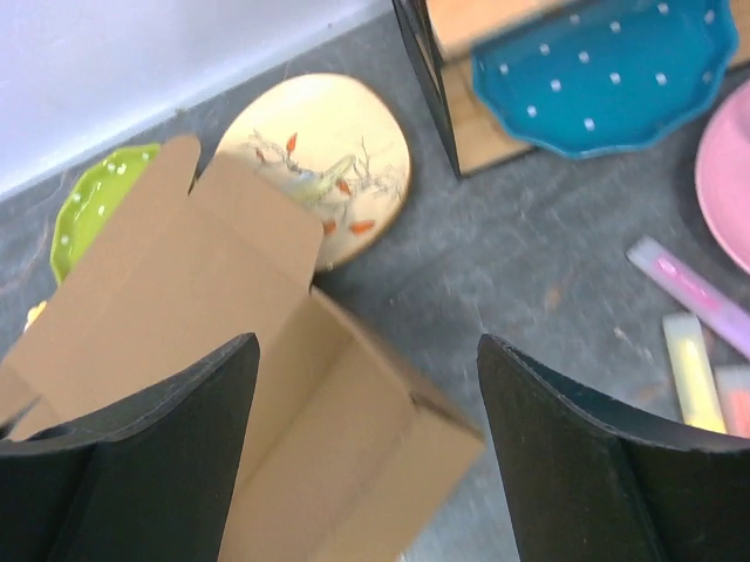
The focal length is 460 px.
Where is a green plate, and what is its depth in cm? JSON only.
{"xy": [102, 186], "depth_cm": 50.8}
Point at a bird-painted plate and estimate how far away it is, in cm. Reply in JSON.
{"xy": [319, 134], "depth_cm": 45.3}
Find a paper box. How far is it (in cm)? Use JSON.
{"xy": [355, 451], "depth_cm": 39.0}
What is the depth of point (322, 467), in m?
0.395
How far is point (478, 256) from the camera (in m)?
0.398
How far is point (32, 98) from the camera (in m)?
0.473
